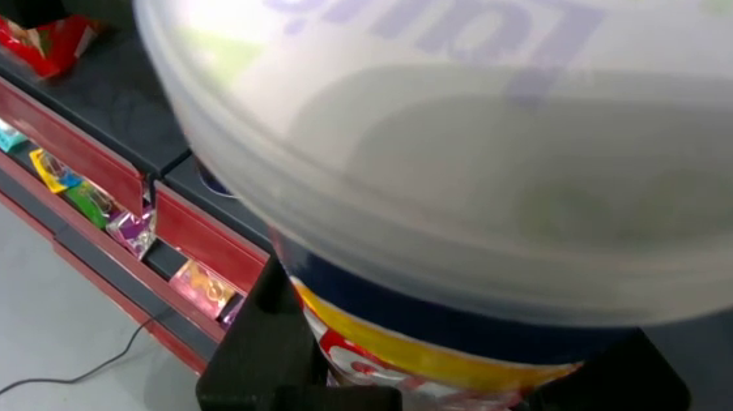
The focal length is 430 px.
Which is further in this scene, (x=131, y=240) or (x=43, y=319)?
(x=43, y=319)

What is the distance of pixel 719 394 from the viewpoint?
23.1 cm

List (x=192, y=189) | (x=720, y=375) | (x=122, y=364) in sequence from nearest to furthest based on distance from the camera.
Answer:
(x=720, y=375) < (x=192, y=189) < (x=122, y=364)

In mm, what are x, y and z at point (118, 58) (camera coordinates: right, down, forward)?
(-233, -140, 415)

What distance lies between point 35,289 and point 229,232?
48.92 inches

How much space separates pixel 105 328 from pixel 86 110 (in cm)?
99.2

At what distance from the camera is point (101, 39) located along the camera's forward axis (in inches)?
16.96

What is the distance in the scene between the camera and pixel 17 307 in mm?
1195

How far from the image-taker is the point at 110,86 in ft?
1.279

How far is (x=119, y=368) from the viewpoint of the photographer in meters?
1.114

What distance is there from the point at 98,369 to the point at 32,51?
38.65 inches

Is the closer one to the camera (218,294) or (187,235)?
(187,235)

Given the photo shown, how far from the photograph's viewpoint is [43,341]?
1.152 metres

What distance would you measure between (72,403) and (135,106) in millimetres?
1047

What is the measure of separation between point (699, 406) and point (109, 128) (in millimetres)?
446

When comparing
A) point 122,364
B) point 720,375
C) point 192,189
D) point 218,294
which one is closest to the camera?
point 720,375

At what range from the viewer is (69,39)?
401 millimetres

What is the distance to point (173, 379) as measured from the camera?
1092 mm

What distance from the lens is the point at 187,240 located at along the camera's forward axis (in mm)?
323

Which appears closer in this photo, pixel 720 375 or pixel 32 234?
pixel 720 375

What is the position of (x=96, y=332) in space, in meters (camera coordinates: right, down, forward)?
(-0.706, 0.332, 1.157)

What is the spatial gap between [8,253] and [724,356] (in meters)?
1.605

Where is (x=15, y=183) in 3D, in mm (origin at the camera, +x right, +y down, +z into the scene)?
(-1035, -66, 1312)
